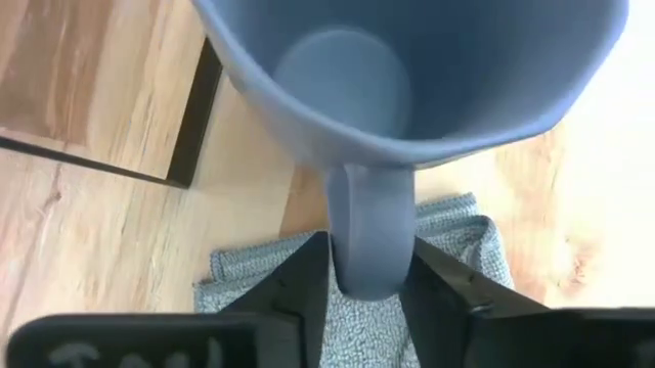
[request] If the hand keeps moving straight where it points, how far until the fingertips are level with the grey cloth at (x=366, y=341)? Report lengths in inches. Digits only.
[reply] 0.5
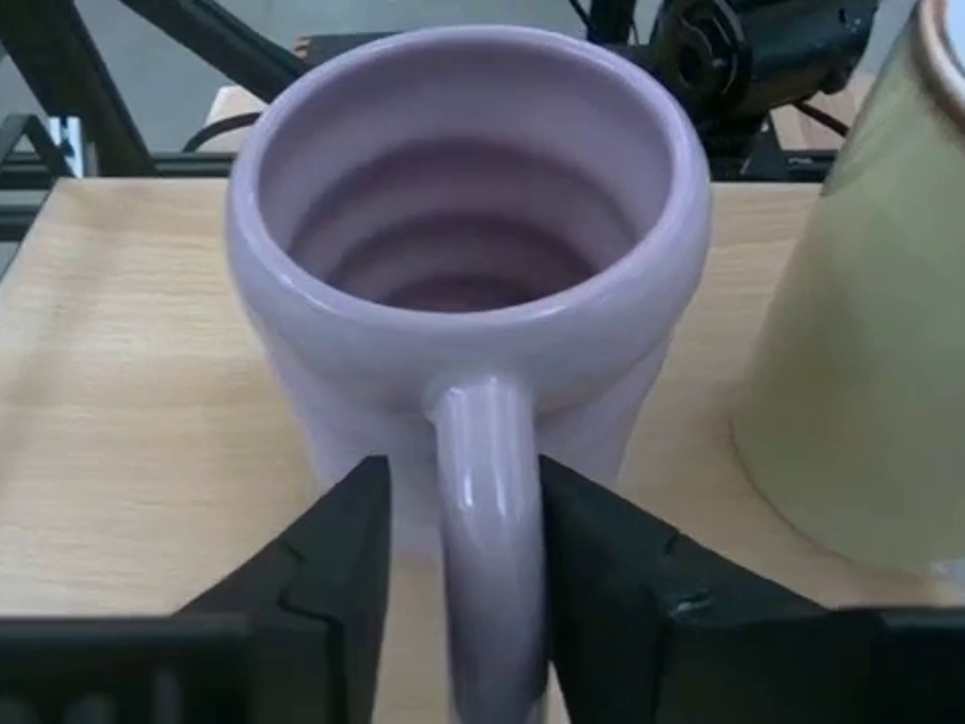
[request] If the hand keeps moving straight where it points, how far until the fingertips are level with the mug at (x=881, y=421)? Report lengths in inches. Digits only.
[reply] 0.8
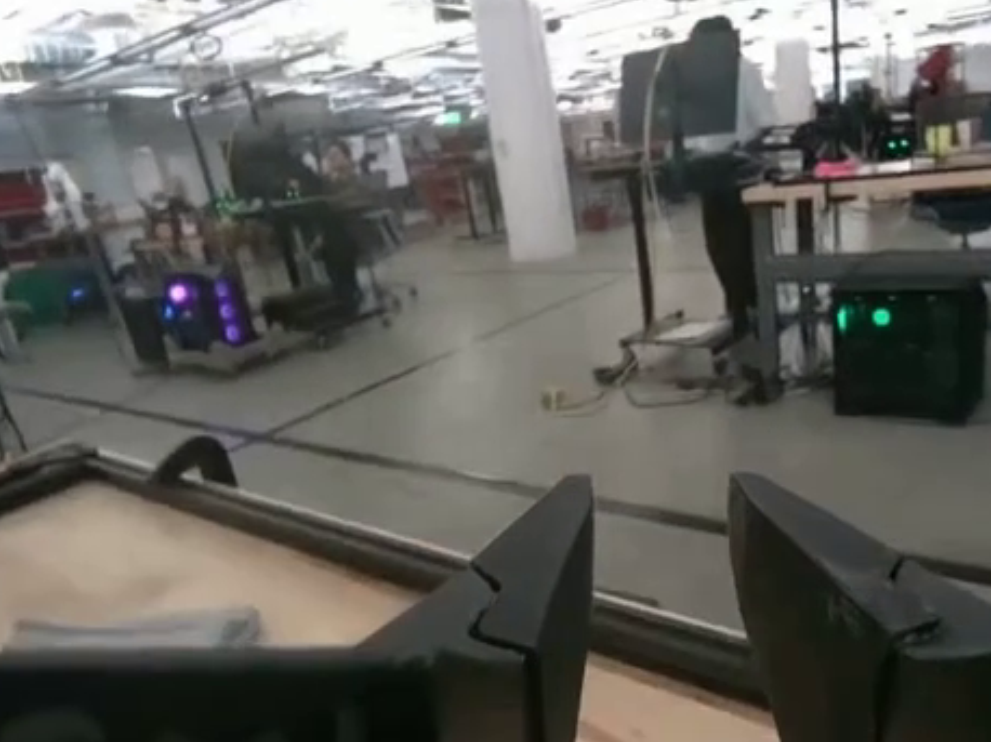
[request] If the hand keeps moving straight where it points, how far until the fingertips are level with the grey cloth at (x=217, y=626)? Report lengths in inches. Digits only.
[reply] 8.9
